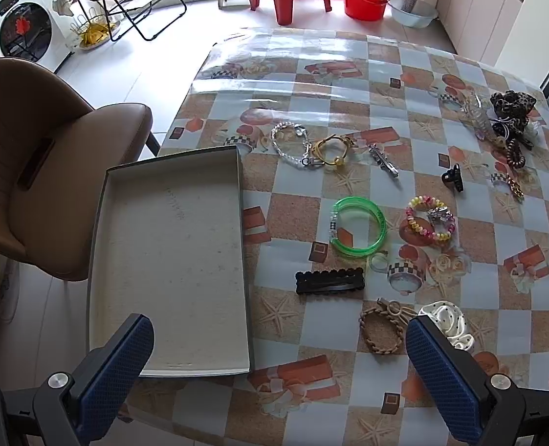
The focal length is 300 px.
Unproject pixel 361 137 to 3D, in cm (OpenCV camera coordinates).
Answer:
(13.4, -13.3, 44.0)

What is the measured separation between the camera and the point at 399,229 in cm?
37.4

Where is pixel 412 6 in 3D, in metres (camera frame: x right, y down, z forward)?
(0.853, -1.360, 1.383)

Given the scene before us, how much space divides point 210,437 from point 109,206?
1.171 feet

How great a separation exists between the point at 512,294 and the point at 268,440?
1.226ft

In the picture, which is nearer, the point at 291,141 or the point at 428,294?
the point at 428,294

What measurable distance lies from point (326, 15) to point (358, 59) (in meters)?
1.440

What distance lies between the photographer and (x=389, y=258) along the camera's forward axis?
36.0 centimetres

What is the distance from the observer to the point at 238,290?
35.8 cm

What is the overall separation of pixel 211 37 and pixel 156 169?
1.534 metres

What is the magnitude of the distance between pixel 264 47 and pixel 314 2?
5.214 ft

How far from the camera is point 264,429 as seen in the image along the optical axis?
0.930 feet

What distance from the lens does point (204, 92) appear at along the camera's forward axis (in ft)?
1.673

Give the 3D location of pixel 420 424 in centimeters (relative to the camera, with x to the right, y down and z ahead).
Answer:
(17.0, 23.5, 26.4)

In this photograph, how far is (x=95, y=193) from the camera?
597 mm

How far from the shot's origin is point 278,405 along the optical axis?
296 mm

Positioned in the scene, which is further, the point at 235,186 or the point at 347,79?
the point at 347,79

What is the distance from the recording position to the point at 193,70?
1.418 m

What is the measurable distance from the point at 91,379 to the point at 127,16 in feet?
6.914

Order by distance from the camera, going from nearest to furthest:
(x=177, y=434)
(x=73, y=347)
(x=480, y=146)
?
(x=177, y=434) < (x=480, y=146) < (x=73, y=347)

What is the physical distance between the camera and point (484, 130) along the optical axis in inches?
16.76

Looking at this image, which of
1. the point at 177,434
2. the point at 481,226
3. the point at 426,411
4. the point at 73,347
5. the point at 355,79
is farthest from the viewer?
the point at 73,347

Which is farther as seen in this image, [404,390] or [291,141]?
[291,141]
